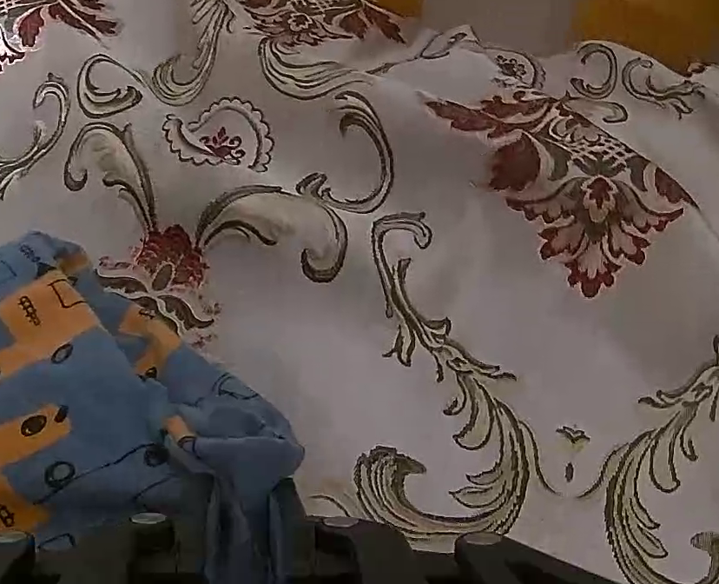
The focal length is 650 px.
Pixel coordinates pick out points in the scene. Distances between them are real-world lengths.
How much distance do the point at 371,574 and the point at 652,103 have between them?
40.0 centimetres

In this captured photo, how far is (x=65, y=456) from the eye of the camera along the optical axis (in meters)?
0.158

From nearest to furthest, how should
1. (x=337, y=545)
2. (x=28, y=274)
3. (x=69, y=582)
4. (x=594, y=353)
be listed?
(x=69, y=582) < (x=337, y=545) < (x=28, y=274) < (x=594, y=353)

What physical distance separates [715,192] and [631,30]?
26.0 centimetres

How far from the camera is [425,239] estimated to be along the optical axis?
0.302 m

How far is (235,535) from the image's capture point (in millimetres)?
123

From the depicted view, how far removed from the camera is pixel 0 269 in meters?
0.223

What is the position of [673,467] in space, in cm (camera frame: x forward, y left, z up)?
(22.2, -12.3, -6.3)

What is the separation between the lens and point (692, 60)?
1.573 ft

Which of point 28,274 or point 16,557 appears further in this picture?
point 28,274

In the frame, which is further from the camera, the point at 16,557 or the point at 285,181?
the point at 285,181

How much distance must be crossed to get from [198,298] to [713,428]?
22.8 centimetres

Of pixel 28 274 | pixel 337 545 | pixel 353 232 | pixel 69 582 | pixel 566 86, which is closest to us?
pixel 69 582

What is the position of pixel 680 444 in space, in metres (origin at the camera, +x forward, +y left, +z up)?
(0.228, -0.128, -0.056)

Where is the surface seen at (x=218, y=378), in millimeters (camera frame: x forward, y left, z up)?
(208, 46, -28)

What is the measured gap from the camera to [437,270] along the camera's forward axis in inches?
11.65

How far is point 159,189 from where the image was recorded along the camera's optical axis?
0.980ft

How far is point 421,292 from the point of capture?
0.291 m

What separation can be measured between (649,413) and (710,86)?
0.845 feet

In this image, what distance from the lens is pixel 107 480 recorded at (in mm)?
153

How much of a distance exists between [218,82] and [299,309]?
152 millimetres

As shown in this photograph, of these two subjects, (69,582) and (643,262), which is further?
(643,262)

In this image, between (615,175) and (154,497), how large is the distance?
9.66 inches
